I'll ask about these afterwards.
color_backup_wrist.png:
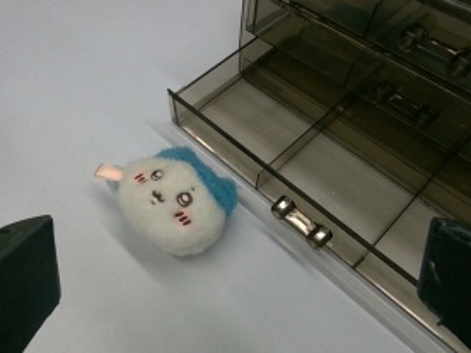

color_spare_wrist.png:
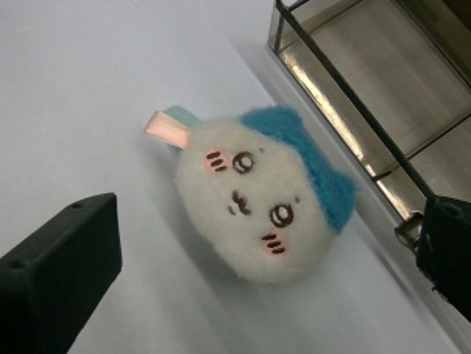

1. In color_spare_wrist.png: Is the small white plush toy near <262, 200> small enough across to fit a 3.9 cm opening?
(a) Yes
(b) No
b
